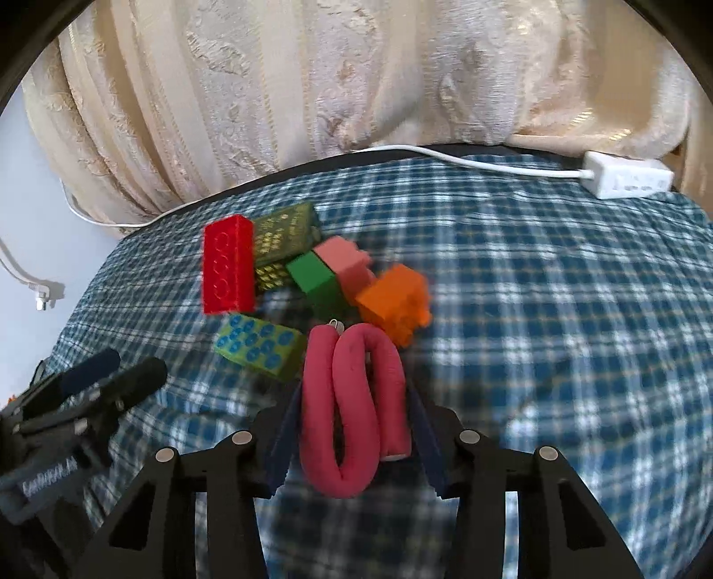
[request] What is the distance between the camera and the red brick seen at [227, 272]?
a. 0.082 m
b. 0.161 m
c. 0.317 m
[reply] b.
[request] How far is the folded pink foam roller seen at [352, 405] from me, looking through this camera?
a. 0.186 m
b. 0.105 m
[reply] b.
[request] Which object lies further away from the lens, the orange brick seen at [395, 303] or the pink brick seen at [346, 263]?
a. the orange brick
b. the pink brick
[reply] b.
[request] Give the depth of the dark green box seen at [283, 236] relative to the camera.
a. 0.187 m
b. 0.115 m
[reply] a.
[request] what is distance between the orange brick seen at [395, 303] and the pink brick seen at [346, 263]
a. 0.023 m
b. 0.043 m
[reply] b.
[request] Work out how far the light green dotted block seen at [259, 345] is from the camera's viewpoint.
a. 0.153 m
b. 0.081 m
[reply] a.
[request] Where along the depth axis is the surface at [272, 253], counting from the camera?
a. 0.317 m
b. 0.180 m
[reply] b.
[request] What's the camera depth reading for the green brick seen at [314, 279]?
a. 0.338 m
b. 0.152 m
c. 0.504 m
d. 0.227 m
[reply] b.
